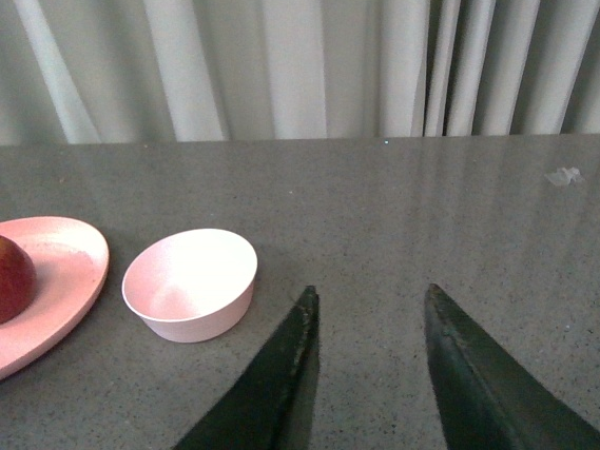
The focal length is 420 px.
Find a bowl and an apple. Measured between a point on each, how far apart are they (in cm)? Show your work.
Bowl: pixel (188, 286), depth ≈ 42.1 cm
Apple: pixel (17, 270), depth ≈ 38.1 cm
Gap across the image ≈ 14.5 cm
Depth gap = 42.1 - 38.1 = 4.0 cm
Distance = sqrt(gap across the image^2 + depth gap^2) = sqrt(14.5^2 + 4.0^2) = 15.0 cm
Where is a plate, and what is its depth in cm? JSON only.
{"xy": [69, 254], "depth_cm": 45.9}
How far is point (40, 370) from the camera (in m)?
0.344
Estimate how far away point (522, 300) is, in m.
0.406
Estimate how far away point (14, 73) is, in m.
0.668
